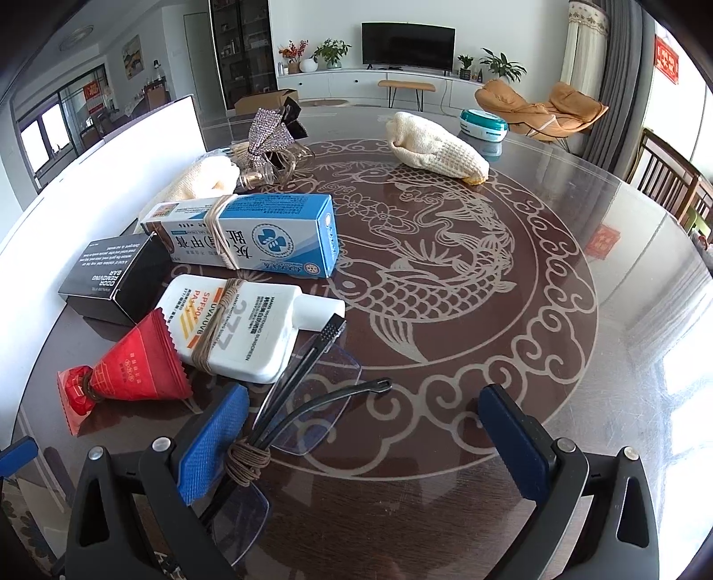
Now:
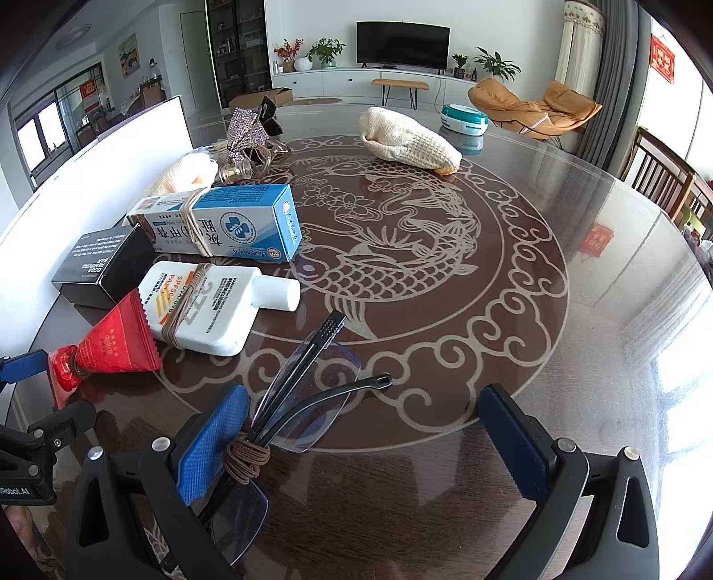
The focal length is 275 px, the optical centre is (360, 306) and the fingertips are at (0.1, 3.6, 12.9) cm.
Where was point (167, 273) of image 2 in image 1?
[191, 288]
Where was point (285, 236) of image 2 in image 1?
[325, 250]
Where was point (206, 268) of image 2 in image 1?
[237, 285]
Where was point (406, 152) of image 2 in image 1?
[435, 160]
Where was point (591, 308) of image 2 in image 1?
[617, 322]
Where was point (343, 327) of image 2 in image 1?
[392, 349]
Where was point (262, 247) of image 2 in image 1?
[299, 262]
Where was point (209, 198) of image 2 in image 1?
[238, 207]
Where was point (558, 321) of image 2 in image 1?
[590, 337]
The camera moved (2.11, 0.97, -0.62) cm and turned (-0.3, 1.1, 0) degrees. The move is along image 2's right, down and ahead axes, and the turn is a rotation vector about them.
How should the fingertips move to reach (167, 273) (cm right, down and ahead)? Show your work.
In image 1: (191, 288)
Lens distortion: too large to triangulate
Depth ≈ 13.7 cm
Right of the camera ≈ -11.9 cm
Down from the camera ≈ -2.0 cm
From the fingertips = (right, down, depth) − fingertips = (-11.9, -2.0, 13.7) − (0.1, 3.6, 12.9) = (-12.0, -5.6, 0.8) cm
Between the fingers? no
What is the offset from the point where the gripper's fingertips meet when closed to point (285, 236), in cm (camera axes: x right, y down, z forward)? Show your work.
In image 1: (325, 250)
Lens distortion: too large to triangulate
Depth ≈ 14.4 cm
Right of the camera ≈ -4.2 cm
Down from the camera ≈ -3.8 cm
From the fingertips = (right, down, depth) − fingertips = (-4.2, -3.8, 14.4) − (0.1, 3.6, 12.9) = (-4.3, -7.4, 1.5) cm
Between the fingers? no
